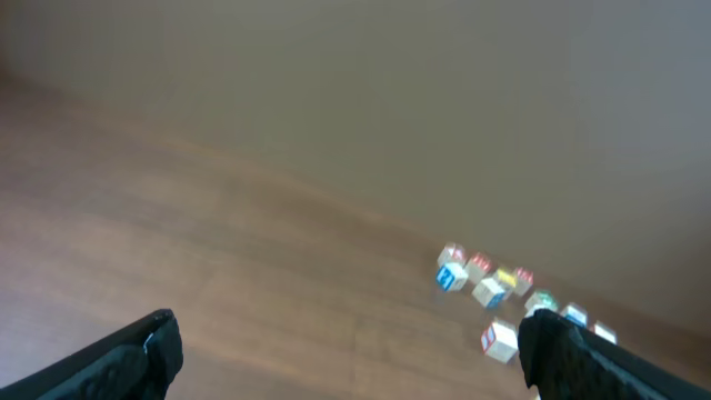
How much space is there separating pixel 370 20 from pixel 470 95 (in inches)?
7.63

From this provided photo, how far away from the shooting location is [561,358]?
8.1 centimetres

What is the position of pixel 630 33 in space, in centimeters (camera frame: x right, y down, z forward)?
(41.2, -25.1, 53.6)

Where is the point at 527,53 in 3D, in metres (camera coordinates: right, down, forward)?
(0.261, -0.225, 0.548)

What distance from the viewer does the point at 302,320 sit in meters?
0.370

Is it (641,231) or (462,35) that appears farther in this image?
(641,231)

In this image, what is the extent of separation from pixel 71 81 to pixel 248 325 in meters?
0.523

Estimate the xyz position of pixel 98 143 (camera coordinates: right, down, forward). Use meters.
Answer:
(-0.356, -0.079, 0.493)

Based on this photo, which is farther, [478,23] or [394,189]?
[394,189]

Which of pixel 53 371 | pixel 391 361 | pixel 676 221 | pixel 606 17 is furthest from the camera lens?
pixel 676 221

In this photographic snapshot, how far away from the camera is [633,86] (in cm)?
56.7

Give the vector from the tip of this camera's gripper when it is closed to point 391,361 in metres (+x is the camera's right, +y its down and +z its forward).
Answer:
(0.037, 0.131, 0.273)

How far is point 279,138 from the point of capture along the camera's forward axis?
23.98 inches

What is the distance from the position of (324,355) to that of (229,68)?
0.450m

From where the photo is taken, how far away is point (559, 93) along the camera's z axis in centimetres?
57.3

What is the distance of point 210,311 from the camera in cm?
33.3

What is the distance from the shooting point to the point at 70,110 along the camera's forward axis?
21.29 inches

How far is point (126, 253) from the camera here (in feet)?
1.152

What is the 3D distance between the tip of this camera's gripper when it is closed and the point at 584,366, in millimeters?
53

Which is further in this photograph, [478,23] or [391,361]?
[478,23]

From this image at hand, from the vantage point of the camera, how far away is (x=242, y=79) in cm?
56.9

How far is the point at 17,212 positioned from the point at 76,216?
0.044 meters

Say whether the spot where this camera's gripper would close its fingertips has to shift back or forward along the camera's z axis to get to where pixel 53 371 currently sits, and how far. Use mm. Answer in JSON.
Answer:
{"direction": "back", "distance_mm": 33}

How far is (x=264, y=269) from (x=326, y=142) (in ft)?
0.893

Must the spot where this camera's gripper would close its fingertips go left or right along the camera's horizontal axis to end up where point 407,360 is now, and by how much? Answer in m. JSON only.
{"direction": "right", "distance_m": 0.054}

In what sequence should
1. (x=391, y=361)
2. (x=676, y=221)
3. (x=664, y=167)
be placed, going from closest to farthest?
(x=391, y=361), (x=664, y=167), (x=676, y=221)

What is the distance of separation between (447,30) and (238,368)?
0.515 m
